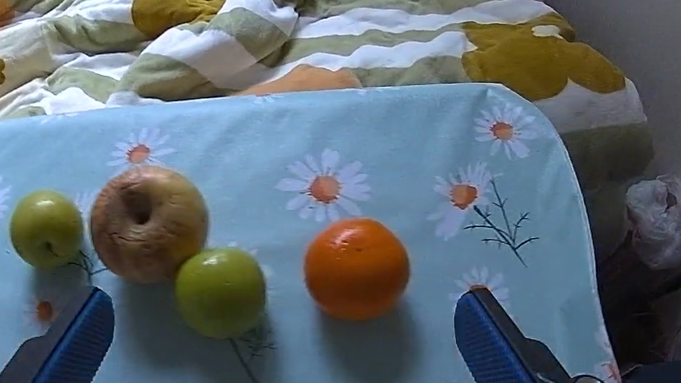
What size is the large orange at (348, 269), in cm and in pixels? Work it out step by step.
Real span ~ 5.7 cm
Opposite edges: (304, 269), (409, 269)
Span in pixels = 409 - 304 = 105 px
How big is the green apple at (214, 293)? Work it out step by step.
Real span ~ 4.8 cm
Opposite edges: (176, 296), (265, 290)
Span in pixels = sqrt((265 - 176)**2 + (296 - 290)**2) = 89 px
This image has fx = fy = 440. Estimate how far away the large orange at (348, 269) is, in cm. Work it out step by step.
Distance = focal length * real span / span in pixels = 440 * 5.7 / 105 = 23.9 cm
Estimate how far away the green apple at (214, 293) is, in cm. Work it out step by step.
Distance = focal length * real span / span in pixels = 440 * 4.8 / 89 = 23.7 cm
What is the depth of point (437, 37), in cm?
59.0
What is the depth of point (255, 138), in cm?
34.0
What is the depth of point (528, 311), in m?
0.242
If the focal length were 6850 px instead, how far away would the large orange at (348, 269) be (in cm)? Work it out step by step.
Distance = focal length * real span / span in pixels = 6850 * 5.7 / 105 = 371.9 cm
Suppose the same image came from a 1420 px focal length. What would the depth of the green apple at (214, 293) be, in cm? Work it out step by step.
Distance = focal length * real span / span in pixels = 1420 * 4.8 / 89 = 76.6 cm
